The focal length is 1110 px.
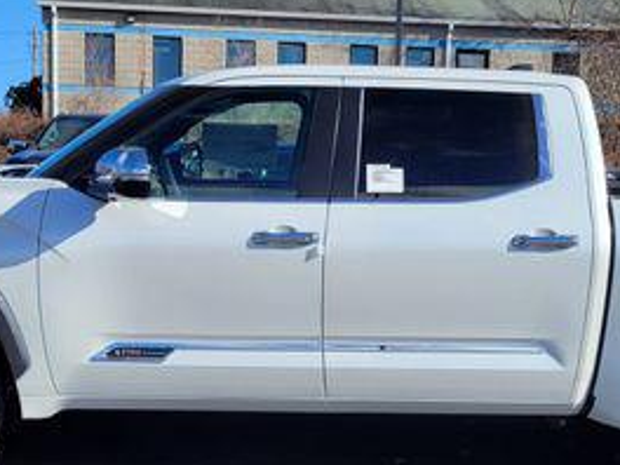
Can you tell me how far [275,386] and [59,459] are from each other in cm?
141

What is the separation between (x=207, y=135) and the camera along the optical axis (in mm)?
4884

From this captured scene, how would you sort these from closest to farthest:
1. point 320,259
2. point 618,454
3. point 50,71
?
1. point 320,259
2. point 618,454
3. point 50,71

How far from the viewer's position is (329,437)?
6.00 m

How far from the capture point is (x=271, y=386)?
474 centimetres

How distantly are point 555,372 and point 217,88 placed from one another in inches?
75.5

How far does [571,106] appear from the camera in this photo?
4.93m

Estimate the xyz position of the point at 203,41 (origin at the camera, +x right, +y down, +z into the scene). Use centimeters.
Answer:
(-388, -691, 4086)

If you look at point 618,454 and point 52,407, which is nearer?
point 52,407

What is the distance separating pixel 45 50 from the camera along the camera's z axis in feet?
133

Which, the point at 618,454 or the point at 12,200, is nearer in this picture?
the point at 12,200

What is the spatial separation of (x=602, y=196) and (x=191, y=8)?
36605mm

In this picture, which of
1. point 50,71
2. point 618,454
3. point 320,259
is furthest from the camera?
point 50,71

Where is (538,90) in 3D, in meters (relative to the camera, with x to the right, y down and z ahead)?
(1.01, -0.62, 4.94)

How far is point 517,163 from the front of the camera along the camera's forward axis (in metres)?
4.82

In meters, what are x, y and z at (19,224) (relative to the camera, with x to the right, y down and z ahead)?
(-1.23, -0.03, 4.72)

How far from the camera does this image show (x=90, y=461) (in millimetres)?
5452

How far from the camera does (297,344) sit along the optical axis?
4754 millimetres

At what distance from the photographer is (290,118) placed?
491 cm

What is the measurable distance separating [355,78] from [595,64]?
2516 cm

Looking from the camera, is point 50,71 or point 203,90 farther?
point 50,71

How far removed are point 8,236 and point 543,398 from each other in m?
2.41

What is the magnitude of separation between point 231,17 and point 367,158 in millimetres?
36694
